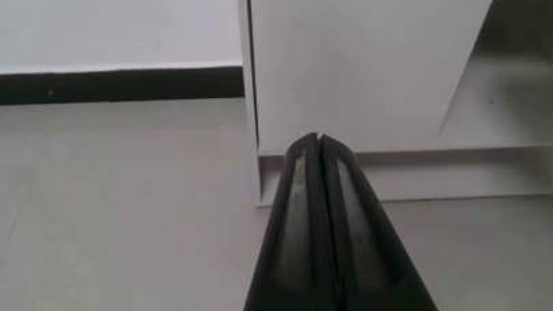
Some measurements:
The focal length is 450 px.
- Range to the floor at column 52, row 259? A rough figure will do.
- About 71 centimeters.
- From where this photo was taken, how far away is the spot at column 516, row 258? A rough figure will do.
- About 73 centimeters.
- So which is further, the spot at column 552, row 42 or the spot at column 470, row 18?
- The spot at column 552, row 42.
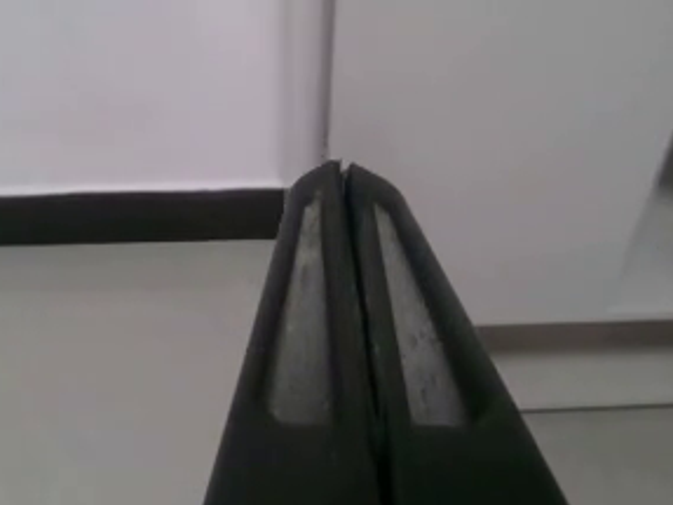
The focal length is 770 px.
- Range to the spot at column 80, row 376? A rough figure will do.
- About 81 centimeters.
- From where this photo was taken, how far away is the spot at column 594, row 184? A rough figure will do.
- About 62 centimeters.
